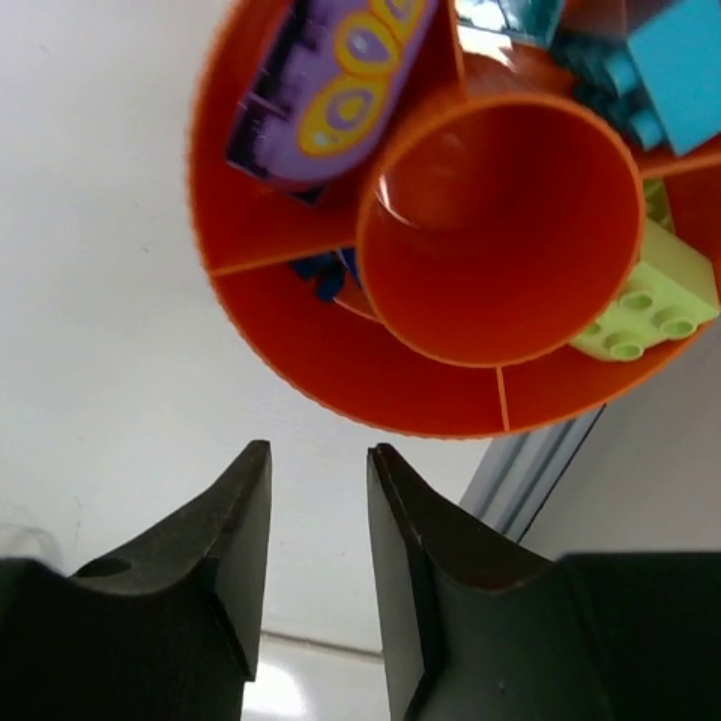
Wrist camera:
### Which way should I jog the tool to line it up with the blue lego located at (670, 83), left or right? Tell me briefly.
Pretty sure it's right.

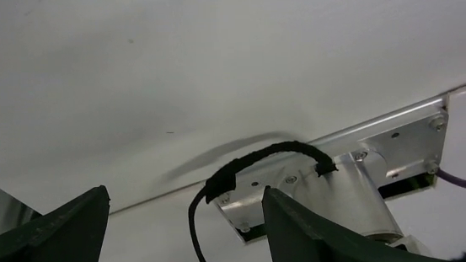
### Which way should I jog the tool to line it up with the metal bracket located at (397, 144), left or right? Tell me briefly.
Pretty sure it's right.

